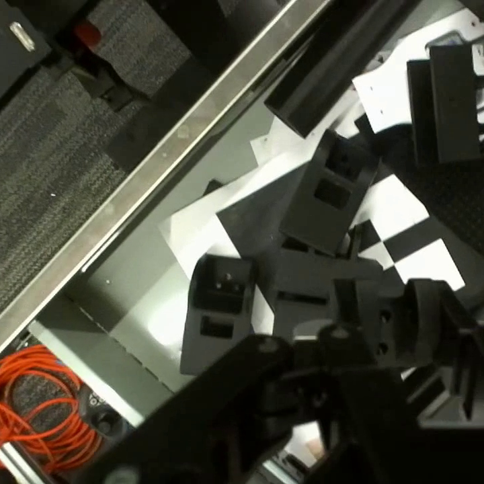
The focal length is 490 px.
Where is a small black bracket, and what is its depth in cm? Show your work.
Pixel: (219, 327)
Endpoints: (187, 313), (250, 321)
Size in the image = sqrt((250 - 187)**2 + (321 - 313)**2) = 64 px
Actual size ~ 4.6 cm
Distance = focal length * actual size / size in the image = 490 * 4.6 / 64 = 35.2 cm
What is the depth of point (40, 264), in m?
1.123
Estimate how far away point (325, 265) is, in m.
0.357
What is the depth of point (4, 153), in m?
1.078
